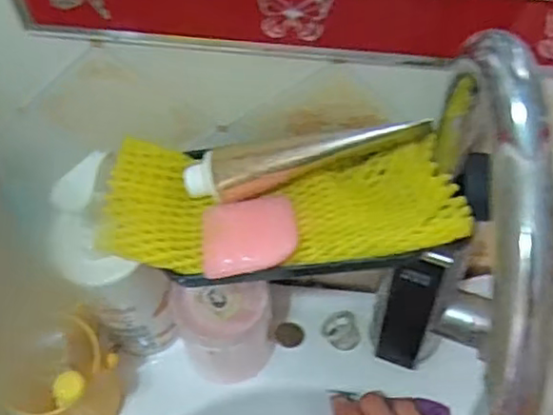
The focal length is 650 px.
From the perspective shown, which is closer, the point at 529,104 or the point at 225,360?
the point at 529,104

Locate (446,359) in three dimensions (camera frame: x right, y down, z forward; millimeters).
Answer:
(152, 136, 583)

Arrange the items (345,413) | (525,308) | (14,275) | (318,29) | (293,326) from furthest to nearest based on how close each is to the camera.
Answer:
(293,326) → (345,413) → (14,275) → (318,29) → (525,308)

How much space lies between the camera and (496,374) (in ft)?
0.735

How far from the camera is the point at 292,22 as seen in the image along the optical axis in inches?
14.20

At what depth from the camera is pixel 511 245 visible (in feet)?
0.711

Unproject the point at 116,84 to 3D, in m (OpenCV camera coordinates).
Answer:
(-0.107, -0.082, 0.428)

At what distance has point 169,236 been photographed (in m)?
0.410

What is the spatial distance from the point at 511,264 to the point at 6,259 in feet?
1.308

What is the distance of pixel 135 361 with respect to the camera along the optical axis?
1.949ft

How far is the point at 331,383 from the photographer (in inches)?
23.74

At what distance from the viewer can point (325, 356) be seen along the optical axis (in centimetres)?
60.7

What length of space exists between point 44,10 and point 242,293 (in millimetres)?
265

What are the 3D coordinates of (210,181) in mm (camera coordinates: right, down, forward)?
(-42, -17, 415)

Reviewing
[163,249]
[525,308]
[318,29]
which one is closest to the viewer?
[525,308]

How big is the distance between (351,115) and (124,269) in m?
0.187

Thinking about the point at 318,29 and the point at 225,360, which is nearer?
the point at 318,29

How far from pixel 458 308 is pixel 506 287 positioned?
318mm

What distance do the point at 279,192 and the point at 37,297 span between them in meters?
0.232

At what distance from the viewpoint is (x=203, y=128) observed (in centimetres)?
45.5

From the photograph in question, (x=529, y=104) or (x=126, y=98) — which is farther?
(x=126, y=98)

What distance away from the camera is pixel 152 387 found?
1.943 feet

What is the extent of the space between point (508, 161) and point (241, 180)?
0.687 ft
